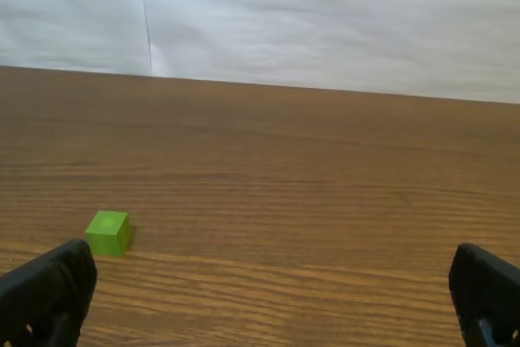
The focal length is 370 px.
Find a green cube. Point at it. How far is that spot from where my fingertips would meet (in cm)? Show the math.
Where the fingertips would meet: pixel (271, 262), depth ≈ 9.9 cm
Green cube: pixel (108, 229), depth ≈ 30.5 cm
Ahead = object depth - fingertip depth = 30.5 - 9.9 = 20.6 cm
Right of the fingertips ≈ -13.6 cm
Down from the fingertips ≈ 3.6 cm
Total distance = √(ahead² + right² + down²) = √(20.6² + (-13.6)² + 3.6²) = 24.9 cm
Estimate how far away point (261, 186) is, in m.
0.404
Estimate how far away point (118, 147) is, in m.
0.452
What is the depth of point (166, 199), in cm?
37.6
